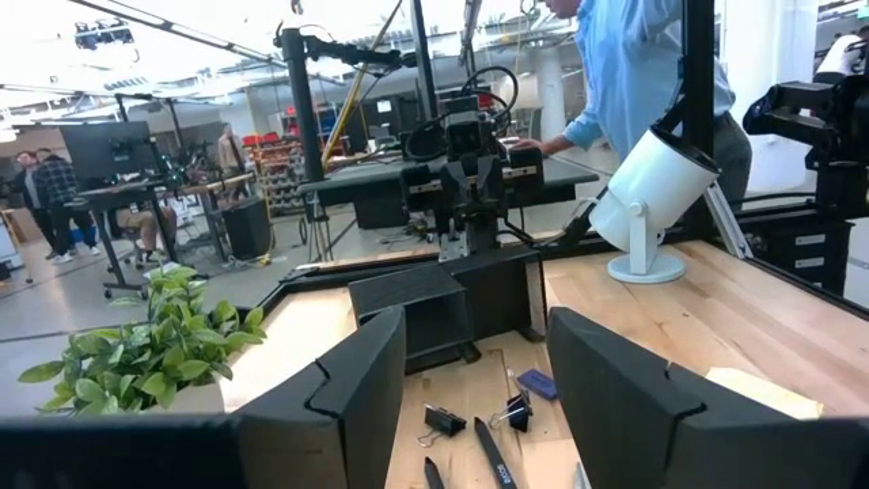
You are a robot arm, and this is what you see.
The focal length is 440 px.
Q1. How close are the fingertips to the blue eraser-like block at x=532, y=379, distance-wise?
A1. 35.1 cm

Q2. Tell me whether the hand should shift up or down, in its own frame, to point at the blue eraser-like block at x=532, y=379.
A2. down

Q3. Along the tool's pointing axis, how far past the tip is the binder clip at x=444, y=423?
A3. 21.4 cm

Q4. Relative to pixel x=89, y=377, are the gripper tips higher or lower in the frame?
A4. higher

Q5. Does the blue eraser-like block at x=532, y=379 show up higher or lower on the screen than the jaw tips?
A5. lower

